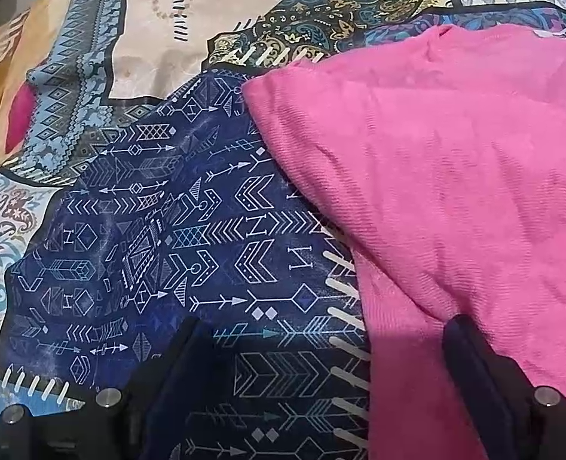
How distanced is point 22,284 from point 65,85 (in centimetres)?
19.6

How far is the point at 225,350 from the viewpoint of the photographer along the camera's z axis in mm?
115

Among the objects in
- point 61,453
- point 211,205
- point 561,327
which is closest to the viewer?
point 61,453

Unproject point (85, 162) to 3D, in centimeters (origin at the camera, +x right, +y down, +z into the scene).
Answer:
(-15.3, -5.1, 25.1)

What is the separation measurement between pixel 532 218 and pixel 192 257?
0.123m

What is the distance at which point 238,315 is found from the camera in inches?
4.71

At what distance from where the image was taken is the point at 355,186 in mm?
114

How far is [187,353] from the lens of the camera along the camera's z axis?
0.309 ft

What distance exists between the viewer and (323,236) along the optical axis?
12.4 centimetres

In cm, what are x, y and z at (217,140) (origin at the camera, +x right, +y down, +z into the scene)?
(-3.2, -4.2, 17.1)

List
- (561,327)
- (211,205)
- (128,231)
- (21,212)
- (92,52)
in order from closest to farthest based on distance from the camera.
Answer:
(561,327)
(211,205)
(128,231)
(21,212)
(92,52)

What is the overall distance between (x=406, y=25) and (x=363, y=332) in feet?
0.638

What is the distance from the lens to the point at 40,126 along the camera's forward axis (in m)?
0.269

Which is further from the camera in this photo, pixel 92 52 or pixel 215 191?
pixel 92 52

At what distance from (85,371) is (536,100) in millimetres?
244

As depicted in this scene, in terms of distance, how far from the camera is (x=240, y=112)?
17.6 centimetres

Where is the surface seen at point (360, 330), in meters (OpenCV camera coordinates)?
(0.024, 0.031, 0.110)

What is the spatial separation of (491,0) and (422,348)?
23.8 cm

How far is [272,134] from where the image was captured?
13.4cm

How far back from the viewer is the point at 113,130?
264 millimetres

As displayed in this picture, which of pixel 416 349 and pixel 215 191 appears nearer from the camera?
pixel 416 349

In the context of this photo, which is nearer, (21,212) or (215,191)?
(215,191)

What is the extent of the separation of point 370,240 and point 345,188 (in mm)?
19
